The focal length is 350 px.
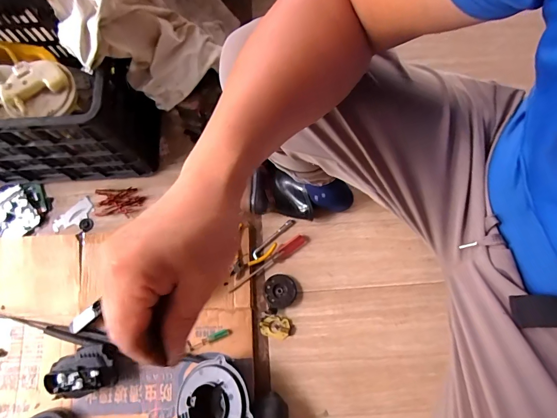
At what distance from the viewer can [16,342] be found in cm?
73.9

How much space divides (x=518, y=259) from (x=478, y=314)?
7.4 cm

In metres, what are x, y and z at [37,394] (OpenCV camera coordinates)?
(-0.493, 0.379, 0.714)

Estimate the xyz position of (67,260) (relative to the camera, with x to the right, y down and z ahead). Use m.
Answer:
(-0.449, 0.110, 0.744)

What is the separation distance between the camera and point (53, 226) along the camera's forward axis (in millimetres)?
806

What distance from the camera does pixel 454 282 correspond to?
0.415 m

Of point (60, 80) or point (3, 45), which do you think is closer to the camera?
point (60, 80)

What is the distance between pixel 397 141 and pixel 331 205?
0.333m

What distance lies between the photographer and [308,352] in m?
0.730

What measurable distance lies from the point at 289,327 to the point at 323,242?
0.197 meters

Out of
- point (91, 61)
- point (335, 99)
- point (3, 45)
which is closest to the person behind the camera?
point (335, 99)

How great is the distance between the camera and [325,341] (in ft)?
2.405

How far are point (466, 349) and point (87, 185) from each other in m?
0.822

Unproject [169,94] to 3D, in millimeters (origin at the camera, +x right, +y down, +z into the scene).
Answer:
(-210, -220, 674)

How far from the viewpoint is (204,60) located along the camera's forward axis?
2.163 feet

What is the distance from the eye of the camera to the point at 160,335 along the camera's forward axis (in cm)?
22.0

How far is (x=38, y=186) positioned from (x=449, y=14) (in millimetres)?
901

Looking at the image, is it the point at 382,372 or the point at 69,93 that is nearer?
the point at 69,93

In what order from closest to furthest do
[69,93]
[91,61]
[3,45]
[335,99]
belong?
[335,99]
[91,61]
[69,93]
[3,45]

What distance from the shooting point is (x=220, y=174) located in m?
0.232

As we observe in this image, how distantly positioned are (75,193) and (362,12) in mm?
785

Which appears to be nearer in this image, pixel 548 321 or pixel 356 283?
pixel 548 321

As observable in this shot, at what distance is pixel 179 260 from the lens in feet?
0.673
